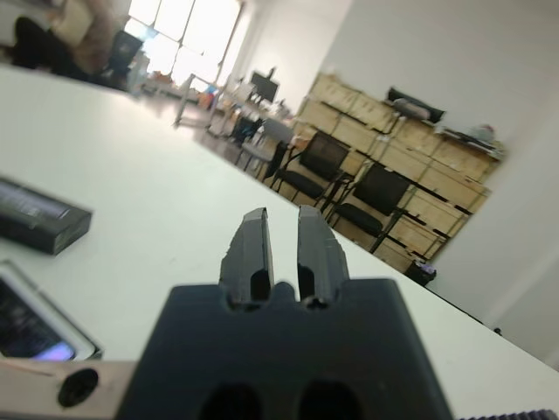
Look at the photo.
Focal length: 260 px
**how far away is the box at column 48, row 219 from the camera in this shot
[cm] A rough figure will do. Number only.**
23

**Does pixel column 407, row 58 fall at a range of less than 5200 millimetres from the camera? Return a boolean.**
True

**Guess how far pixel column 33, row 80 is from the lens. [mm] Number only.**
574

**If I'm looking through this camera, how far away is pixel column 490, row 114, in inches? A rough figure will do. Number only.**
105

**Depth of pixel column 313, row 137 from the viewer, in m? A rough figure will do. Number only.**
3.01

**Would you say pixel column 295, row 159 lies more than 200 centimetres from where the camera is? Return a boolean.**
True

